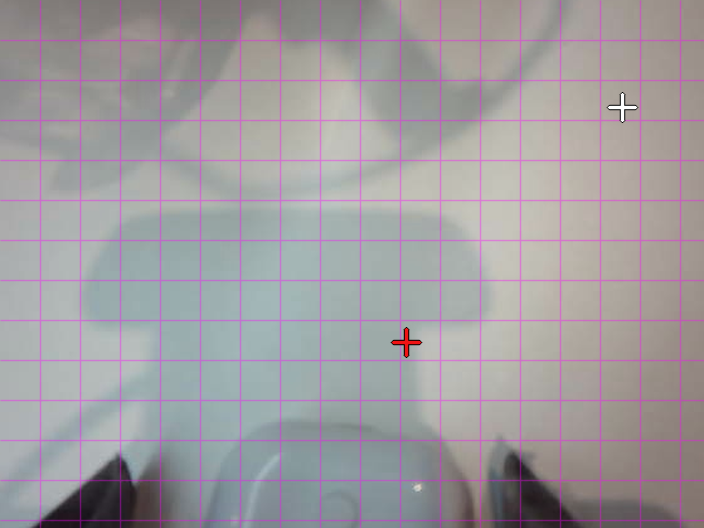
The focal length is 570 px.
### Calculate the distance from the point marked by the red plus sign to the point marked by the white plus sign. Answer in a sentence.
The segment joining the point marked by the red plus sign and the point marked by the white plus sign has a length of 2.9 inches.

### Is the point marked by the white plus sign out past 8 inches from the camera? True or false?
false

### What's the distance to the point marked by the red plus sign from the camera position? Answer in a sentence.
The point marked by the red plus sign is at a depth of 4.4 inches.

